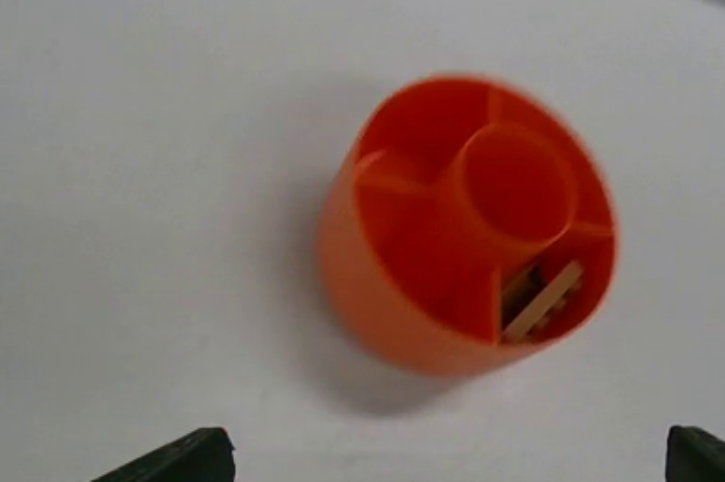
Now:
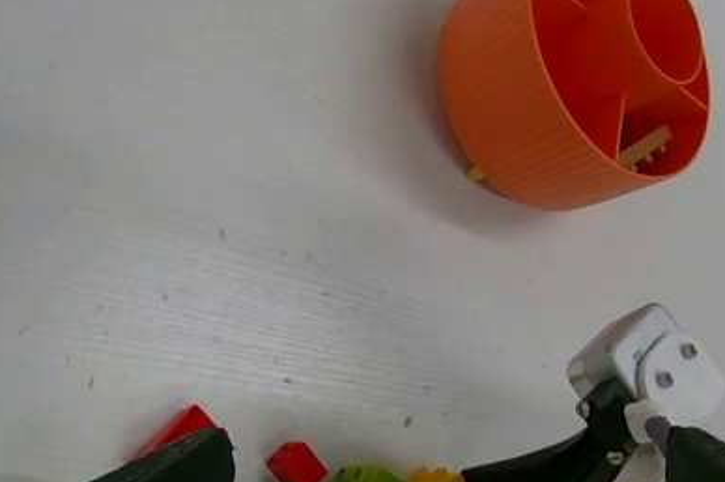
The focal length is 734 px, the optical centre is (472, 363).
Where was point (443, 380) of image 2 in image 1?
out of view
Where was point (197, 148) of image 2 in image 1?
[81, 442]
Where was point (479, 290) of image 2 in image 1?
[417, 477]
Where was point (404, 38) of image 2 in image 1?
[287, 247]
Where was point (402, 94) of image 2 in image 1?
[294, 305]
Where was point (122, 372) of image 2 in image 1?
out of view
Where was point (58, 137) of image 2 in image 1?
out of view
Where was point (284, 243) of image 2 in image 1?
out of view
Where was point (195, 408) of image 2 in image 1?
out of view
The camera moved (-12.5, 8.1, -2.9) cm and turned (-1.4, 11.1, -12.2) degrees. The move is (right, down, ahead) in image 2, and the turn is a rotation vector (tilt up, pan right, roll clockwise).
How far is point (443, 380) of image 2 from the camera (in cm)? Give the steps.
Same point in image 1: out of view, so can't triangulate
Depth ≈ 40.4 cm
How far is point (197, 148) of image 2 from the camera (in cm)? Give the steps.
Same point in image 1: (81, 442)
Lens distortion: small
Without the rotation = (81, 442) rotated by (1.4, -11.1, 12.2) degrees = (-131, 321)
Disparity in x = -131 - 197 = -328 px
Pixels from centre = -131 - 472 = -603 px
Depth = (focal length * move right - pixels from centre * move ahead) / disparity = (734 * (-12.5) - (-603) * (-2.9)) / (-328) = (-9175 - 1748.7) / (-328) = -10923.7 / (-328) = 33.3 cm
